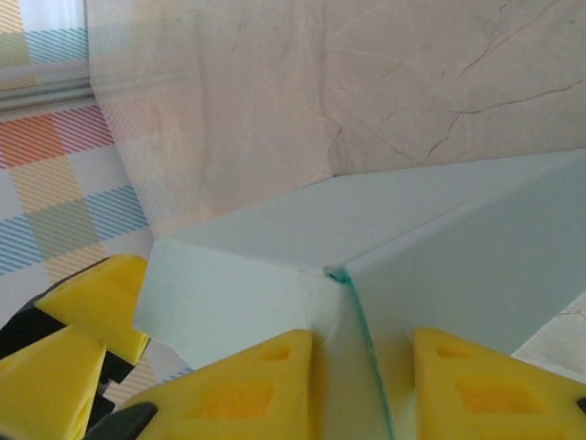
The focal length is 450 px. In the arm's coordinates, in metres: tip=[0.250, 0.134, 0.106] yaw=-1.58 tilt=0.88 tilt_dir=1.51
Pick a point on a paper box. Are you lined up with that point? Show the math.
Paper box: pixel (474, 250)
Where the gripper would land if lowered straight down: (364, 352)
Offset right in the picture ≈ 0.000 m
Offset up in the picture ≈ 0.010 m
Picture right, in the arm's axes = (cos(yaw), sin(yaw)) = (cos(-1.58), sin(-1.58)) = (-0.009, -1.000)
Picture up, in the arm's axes = (-sin(yaw), cos(yaw)) = (1.000, -0.009)
Move = offset right * picture right + offset up * picture up = 0.000 * (-0.009, -1.000) + 0.010 * (1.000, -0.009) = (0.010, 0.000) m
Target = tip + move = (0.250, 0.134) + (0.010, 0.000) = (0.260, 0.134) m
Length of the move = sqrt(0.010^2 + 0.000^2) = 0.010 m
Lined up (within 0.02 m)? 0.010 < 0.02, so yes
